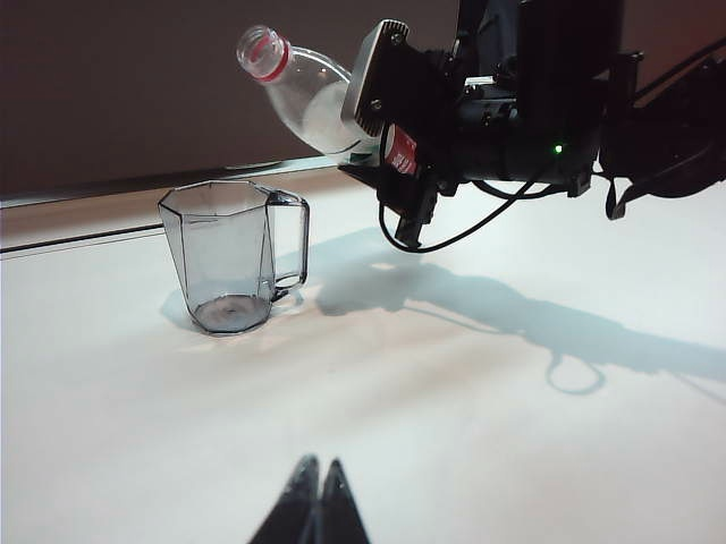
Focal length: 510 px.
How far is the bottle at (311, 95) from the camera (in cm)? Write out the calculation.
True span ≈ 5.8 cm
Endpoints: (284, 123), (340, 66)
Span in the image = √((340 - 284)² + (123 - 66)²) = 80 px
Distance from the camera = focal length · true span / span in the image = 510 · 5.8 / 80 = 37.0 cm
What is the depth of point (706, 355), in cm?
39.8
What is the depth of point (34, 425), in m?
0.321
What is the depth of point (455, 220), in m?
0.629
